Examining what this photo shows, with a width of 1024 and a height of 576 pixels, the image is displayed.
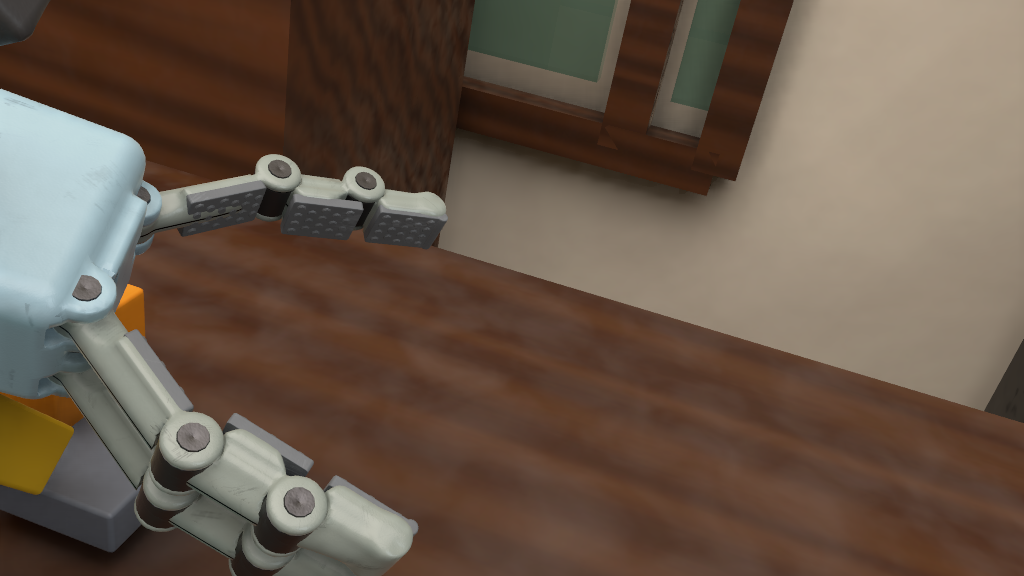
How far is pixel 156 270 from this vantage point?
0.525m

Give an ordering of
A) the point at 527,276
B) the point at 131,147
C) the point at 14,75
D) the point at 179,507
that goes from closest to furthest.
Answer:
the point at 179,507, the point at 131,147, the point at 527,276, the point at 14,75

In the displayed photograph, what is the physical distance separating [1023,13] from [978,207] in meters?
0.246

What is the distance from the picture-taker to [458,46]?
1.114 meters

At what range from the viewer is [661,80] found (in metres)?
1.148

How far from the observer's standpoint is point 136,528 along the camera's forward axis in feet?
1.111

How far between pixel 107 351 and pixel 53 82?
2.205ft

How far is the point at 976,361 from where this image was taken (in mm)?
1231

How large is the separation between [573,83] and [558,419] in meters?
0.843

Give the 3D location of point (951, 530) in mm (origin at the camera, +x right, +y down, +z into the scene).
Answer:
(224, 123, 443)

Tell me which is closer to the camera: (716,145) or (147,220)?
(147,220)

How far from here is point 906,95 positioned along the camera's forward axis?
1.109 meters

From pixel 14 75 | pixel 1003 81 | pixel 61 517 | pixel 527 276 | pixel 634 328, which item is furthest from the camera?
pixel 1003 81

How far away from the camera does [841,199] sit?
3.898ft

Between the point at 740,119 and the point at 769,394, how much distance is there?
66.6 cm

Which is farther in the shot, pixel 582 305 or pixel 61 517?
pixel 582 305

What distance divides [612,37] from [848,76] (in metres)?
0.311

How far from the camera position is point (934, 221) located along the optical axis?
3.824 ft

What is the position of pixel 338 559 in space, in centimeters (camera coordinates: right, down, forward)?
(-4.4, 6.9, 22.1)

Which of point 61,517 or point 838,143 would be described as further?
point 838,143

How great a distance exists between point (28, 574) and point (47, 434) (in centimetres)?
6.4

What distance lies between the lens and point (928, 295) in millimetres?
1210

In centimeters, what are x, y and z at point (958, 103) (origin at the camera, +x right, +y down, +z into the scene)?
(56.2, -23.2, 109.6)
